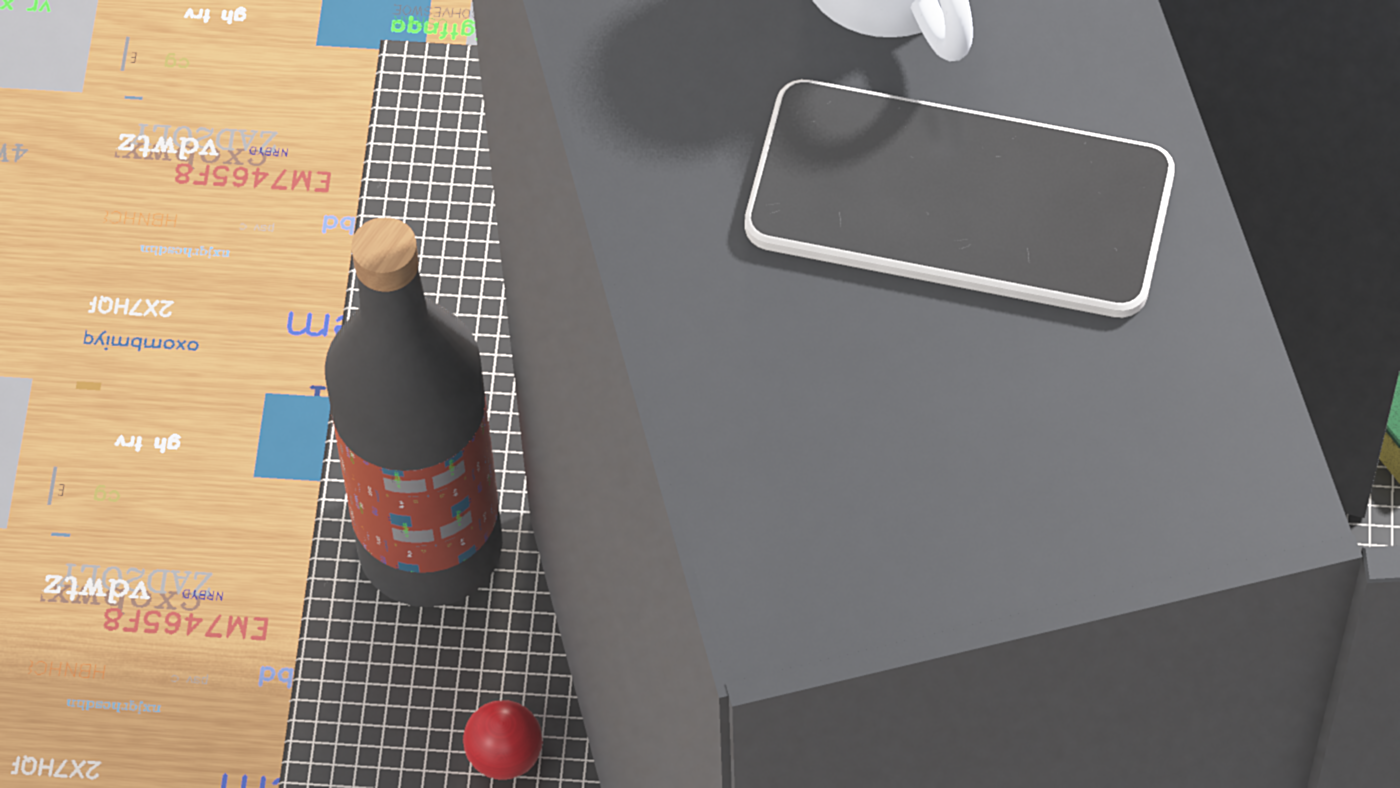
depth reading for the ball near (502, 739) - 226 cm
real distance the ball near (502, 739) to the phone near (960, 198) - 70 cm
extra depth of the bottle near (412, 430) over the phone near (960, 198) - 54 cm
pixel (1395, 573) camera depth - 157 cm
d(the bottle near (412, 430), pixel (462, 464)) - 6 cm
nearer to lens (pixel (561, 575) / pixel (233, 580)) - pixel (561, 575)
real distance pixel (561, 575) to pixel (313, 470) - 87 cm
